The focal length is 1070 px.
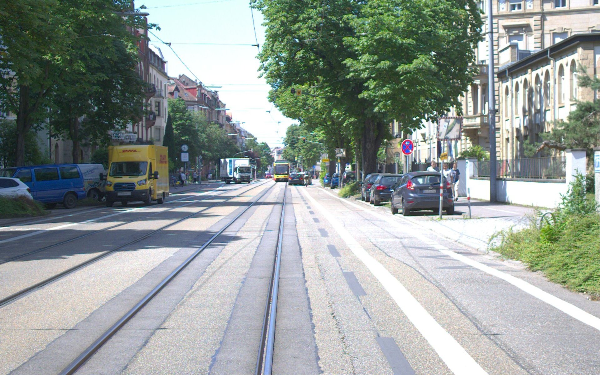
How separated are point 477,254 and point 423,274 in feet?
17.5

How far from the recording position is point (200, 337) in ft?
31.7

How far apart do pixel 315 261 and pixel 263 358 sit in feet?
30.0

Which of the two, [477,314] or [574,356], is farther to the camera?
[477,314]

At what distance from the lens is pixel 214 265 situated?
16.8 m

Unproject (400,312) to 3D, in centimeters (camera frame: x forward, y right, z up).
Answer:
(1131, 109, -135)

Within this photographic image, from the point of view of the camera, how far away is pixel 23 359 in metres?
8.49

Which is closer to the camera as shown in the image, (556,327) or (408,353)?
(408,353)

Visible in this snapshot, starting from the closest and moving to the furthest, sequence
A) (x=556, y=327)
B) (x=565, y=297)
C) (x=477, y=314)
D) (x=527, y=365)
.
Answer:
(x=527, y=365), (x=556, y=327), (x=477, y=314), (x=565, y=297)

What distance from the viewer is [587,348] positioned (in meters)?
9.35

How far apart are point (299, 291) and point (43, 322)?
361cm

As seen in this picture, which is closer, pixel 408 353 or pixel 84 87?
pixel 408 353

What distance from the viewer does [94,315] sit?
36.3 feet

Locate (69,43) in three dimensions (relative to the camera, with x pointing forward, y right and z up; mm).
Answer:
(45285, -9652, 5875)

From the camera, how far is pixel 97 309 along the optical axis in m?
11.5

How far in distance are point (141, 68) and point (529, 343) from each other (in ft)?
169

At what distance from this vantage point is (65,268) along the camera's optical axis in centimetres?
1631

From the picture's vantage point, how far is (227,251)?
1960 centimetres

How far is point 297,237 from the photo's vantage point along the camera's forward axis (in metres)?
23.9

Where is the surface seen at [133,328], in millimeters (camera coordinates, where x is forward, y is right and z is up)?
(10174, -1564, -1370)

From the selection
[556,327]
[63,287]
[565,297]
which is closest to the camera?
[556,327]

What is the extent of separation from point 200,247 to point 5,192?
795 inches

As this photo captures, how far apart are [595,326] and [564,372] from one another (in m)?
2.58
